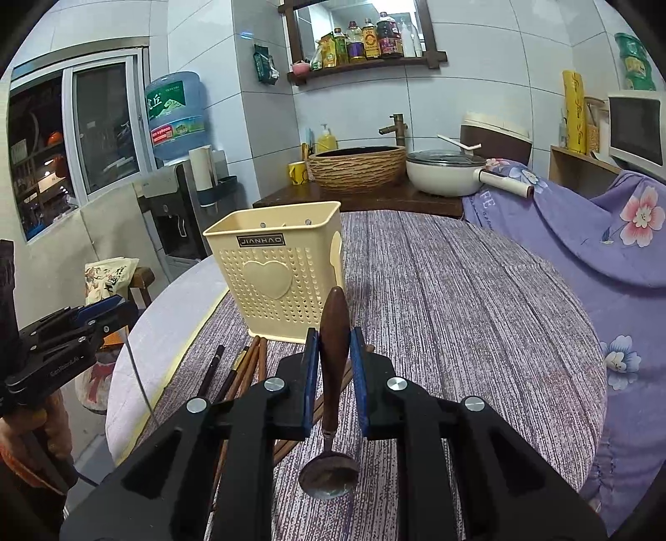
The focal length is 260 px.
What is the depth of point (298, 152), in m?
1.235
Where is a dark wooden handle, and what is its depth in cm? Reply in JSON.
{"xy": [334, 329], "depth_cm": 12.1}
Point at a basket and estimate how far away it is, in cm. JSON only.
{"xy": [278, 258], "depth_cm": 24.3}
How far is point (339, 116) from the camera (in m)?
1.093
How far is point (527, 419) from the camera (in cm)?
15.7
